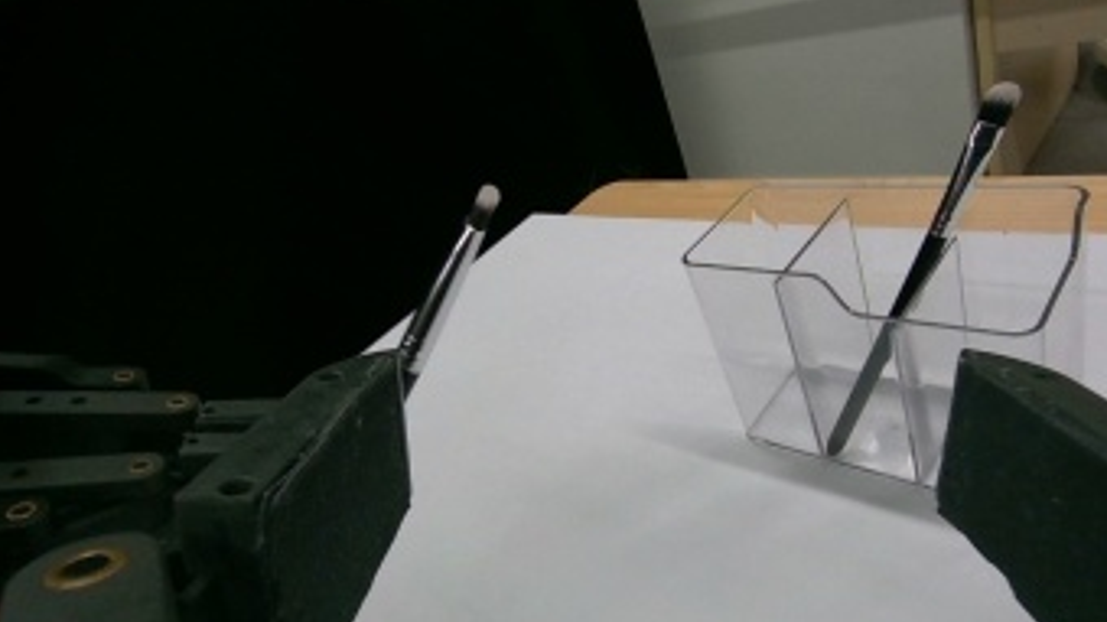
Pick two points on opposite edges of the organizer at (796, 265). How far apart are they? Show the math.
Physical size ≈ 12.7 cm
Opposite edges: (715, 336), (1080, 330)
Size in the image = √((1080 − 715)² + (336 − 330)²) = 365 px
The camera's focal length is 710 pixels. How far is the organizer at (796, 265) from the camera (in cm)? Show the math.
Depth = focal length × physical size / size in the image = 710 × 12.7 / 365 = 24.7 cm
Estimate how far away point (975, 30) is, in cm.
126.2
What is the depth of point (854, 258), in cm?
29.3
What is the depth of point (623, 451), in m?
0.358
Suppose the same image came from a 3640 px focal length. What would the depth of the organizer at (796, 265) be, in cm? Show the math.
Depth = focal length × physical size / size in the image = 3640 × 12.7 / 365 = 126.7 cm
